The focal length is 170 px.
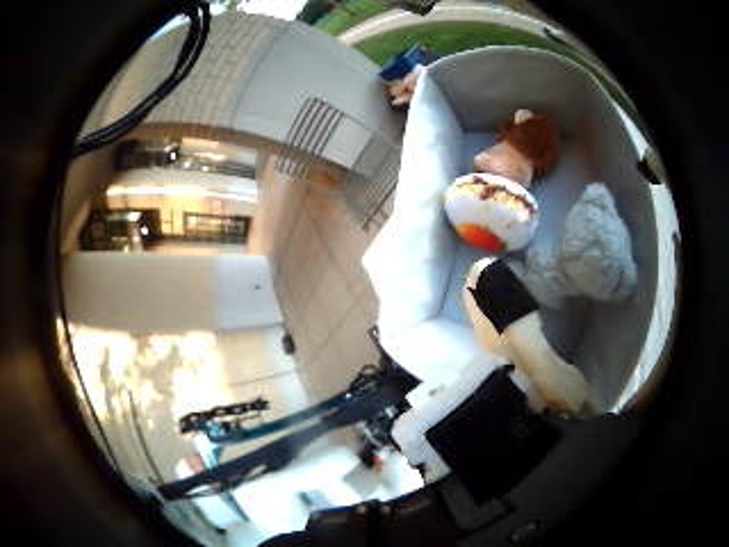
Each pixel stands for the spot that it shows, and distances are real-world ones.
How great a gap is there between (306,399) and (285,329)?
1270mm

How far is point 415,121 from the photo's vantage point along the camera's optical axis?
0.14m

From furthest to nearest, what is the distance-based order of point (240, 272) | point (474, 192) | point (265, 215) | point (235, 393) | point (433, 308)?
point (265, 215)
point (240, 272)
point (235, 393)
point (433, 308)
point (474, 192)

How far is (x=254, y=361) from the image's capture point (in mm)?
2344

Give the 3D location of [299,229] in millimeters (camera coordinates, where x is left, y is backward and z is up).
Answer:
(944, -2501, 597)

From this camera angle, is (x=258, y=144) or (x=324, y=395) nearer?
(x=258, y=144)

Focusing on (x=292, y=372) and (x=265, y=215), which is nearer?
(x=292, y=372)

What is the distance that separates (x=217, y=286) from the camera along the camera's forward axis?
274.8cm

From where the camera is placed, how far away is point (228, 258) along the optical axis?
10.841 ft

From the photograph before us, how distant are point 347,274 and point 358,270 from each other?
0.552 ft

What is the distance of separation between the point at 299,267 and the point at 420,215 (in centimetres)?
248.2

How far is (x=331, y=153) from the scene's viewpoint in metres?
1.08

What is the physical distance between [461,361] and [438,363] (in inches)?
1.02

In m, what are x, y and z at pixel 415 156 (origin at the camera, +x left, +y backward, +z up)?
(-0.054, -0.153, 0.114)

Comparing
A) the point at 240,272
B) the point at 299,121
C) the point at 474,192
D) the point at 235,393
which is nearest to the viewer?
the point at 474,192

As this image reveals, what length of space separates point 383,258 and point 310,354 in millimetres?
2336

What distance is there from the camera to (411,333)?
186mm

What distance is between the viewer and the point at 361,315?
1.51 m

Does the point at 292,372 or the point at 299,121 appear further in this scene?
the point at 292,372

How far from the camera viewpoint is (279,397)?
7.039 feet

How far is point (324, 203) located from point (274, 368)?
265.1 cm

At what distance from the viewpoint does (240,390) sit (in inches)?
76.06

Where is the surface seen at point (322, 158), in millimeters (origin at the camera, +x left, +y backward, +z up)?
(287, -1103, 792)
